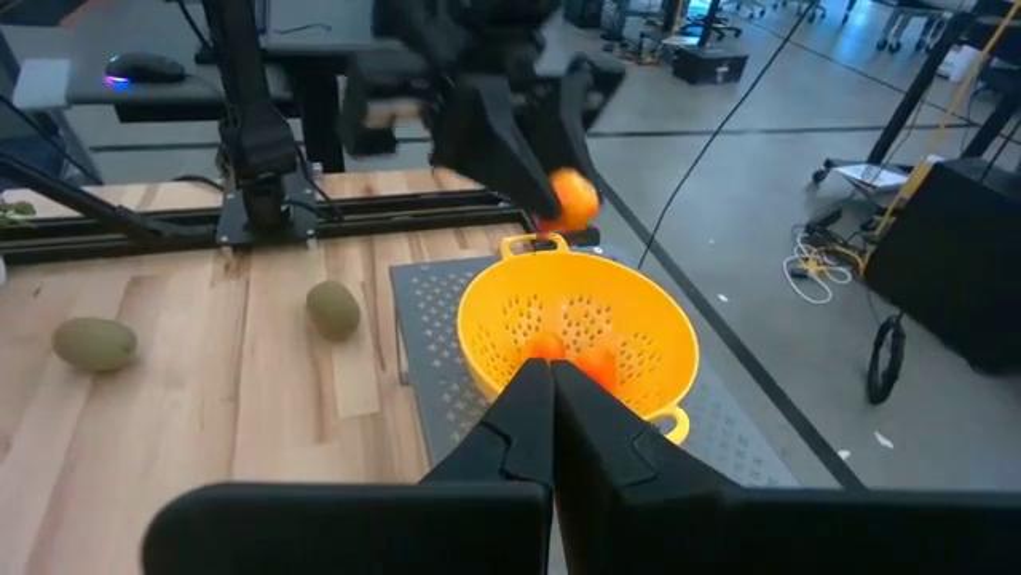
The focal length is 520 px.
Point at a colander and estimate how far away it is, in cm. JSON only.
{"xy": [565, 293], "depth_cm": 39.7}
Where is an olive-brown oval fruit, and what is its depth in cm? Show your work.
Position in the image: (93, 342)
Edges: (94, 318), (94, 371)
Apparent size = 371 - 318 = 53 px
Actual size ≈ 5.2 cm
Distance from the camera = focal length × actual size / apparent size = 520 × 5.2 / 53 = 51.0 cm
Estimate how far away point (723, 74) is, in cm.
421.4
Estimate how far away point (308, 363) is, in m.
0.57
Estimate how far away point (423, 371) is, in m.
0.38
